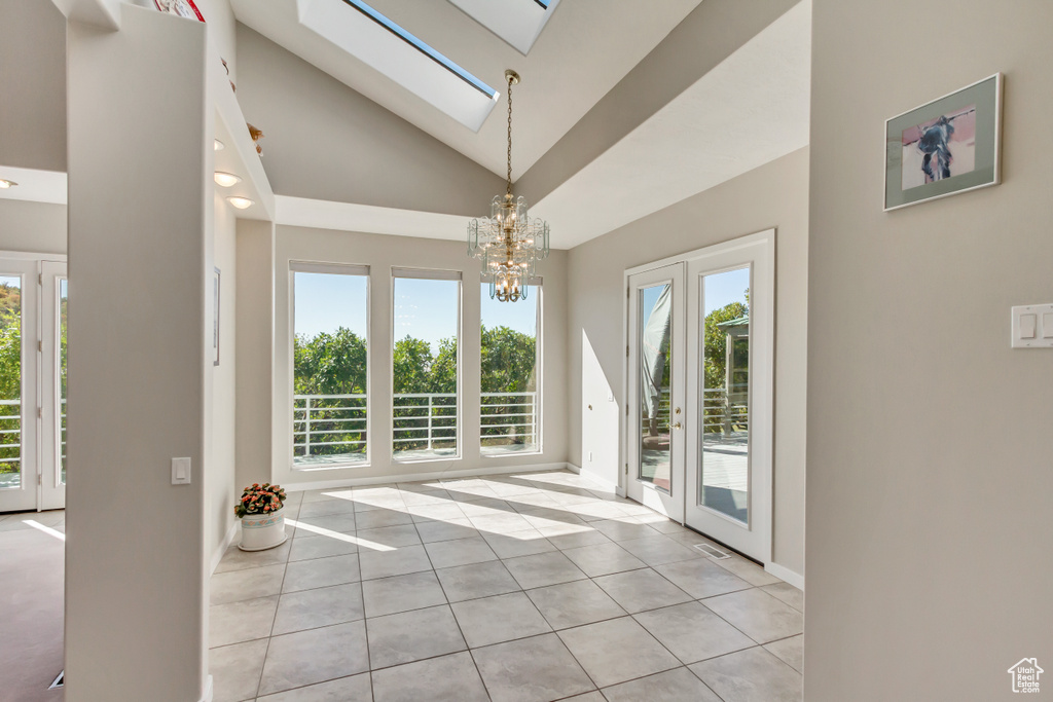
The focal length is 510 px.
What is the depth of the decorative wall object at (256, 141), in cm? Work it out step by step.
Endpoints: (248, 122), (261, 155)
Physical size ≈ 23.2 cm
Apparent size = sqrt((261 - 248)^2 + (155 - 122)^2) = 35 px
Depth = focal length * physical size / apparent size = 510 * 23.2 / 35 = 338.1 cm
